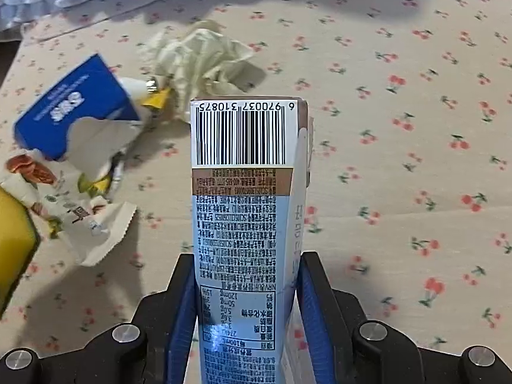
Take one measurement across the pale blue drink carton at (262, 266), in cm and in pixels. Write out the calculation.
Actual span ≈ 3.0 cm
Edges: (195, 267), (299, 266)
Apparent span = sqrt((299 - 195)^2 + (267 - 266)^2) = 104 px
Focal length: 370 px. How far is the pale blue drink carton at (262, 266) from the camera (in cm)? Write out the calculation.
Distance from the camera = focal length * actual span / apparent span = 370 * 3.0 / 104 = 10.7 cm
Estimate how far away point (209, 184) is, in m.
0.10
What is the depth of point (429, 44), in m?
0.27
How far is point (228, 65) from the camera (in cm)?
28.1
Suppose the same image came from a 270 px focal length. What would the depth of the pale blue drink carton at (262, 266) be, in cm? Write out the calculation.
Distance from the camera = focal length * actual span / apparent span = 270 * 3.0 / 104 = 7.8 cm
